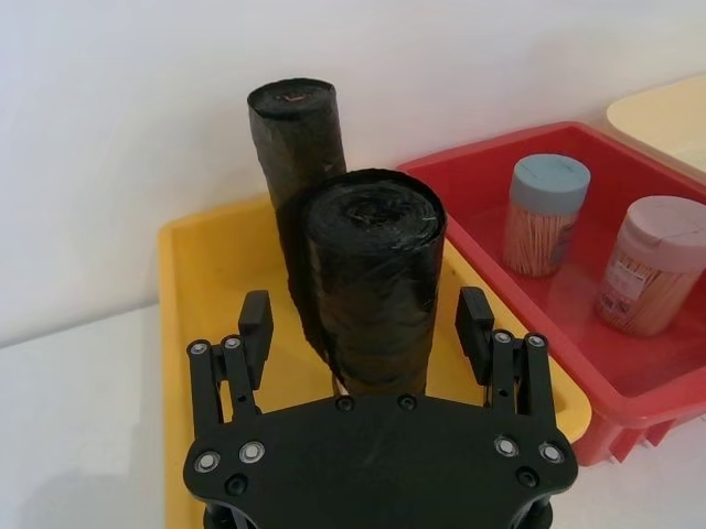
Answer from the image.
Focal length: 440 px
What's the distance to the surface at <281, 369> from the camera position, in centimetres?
28.9
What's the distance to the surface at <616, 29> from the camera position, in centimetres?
37.6
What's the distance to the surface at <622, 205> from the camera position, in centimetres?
33.9
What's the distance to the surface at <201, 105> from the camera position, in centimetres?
28.8
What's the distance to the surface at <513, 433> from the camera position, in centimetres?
10.5
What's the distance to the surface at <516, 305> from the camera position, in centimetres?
22.2
